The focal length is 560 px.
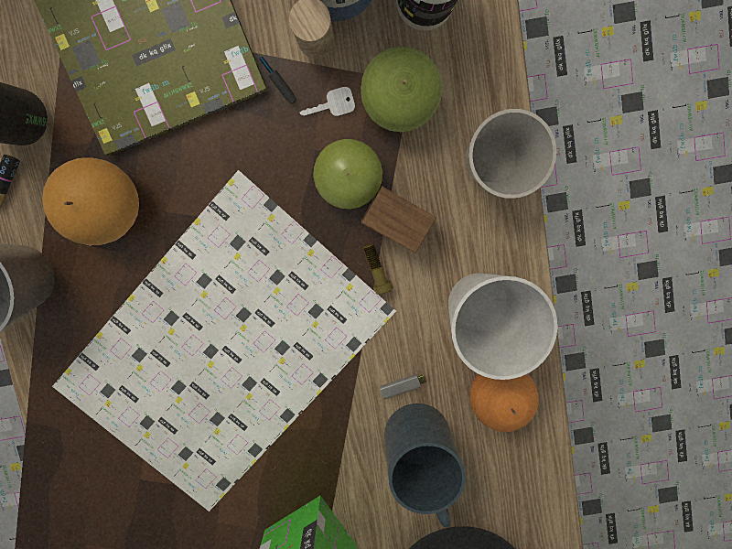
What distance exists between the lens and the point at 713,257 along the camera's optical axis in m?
1.381

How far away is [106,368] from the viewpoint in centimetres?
57.4

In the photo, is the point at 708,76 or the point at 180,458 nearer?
the point at 180,458

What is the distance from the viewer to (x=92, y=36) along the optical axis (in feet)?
1.678

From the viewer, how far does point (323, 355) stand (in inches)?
22.61

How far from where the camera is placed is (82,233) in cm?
48.8

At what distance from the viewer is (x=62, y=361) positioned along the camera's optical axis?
57.3 centimetres

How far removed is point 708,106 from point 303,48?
3.974 ft

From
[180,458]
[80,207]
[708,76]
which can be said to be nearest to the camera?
[80,207]

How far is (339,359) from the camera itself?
0.575 m

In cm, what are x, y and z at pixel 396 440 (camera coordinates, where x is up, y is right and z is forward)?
(-15.6, 2.9, 52.4)

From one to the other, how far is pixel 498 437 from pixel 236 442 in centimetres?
27.7

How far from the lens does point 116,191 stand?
0.490 meters

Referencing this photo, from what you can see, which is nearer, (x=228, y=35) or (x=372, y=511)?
(x=228, y=35)

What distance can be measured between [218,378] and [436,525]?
0.935 ft

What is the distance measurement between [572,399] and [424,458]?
3.196ft

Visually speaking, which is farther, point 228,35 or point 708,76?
point 708,76

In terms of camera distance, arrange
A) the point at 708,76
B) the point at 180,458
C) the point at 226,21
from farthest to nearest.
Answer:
the point at 708,76
the point at 180,458
the point at 226,21

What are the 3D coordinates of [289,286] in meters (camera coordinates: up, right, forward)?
(-0.012, -0.077, 0.563)

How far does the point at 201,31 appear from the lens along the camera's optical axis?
0.512 metres

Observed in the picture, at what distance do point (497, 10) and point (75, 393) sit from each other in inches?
22.32

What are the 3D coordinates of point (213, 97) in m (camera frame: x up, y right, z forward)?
(0.165, -0.142, 0.521)

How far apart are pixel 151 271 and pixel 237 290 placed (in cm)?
8.7
